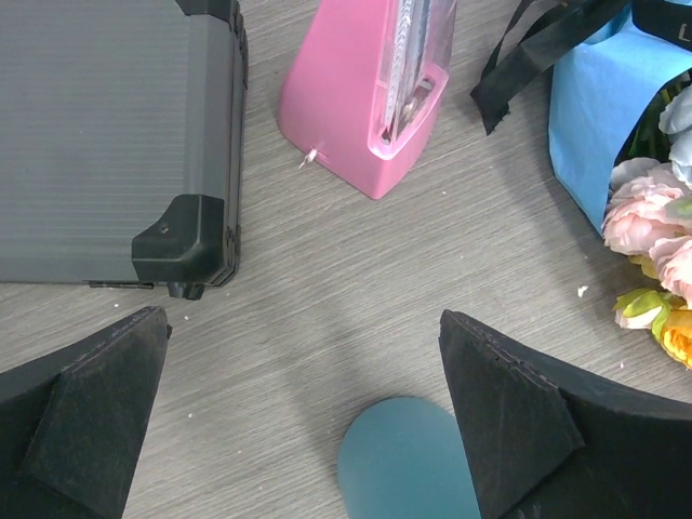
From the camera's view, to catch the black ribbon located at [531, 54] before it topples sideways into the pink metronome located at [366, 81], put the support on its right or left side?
left
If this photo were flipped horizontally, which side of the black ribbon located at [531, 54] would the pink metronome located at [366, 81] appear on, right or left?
right
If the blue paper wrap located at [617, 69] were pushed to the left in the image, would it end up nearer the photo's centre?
yes
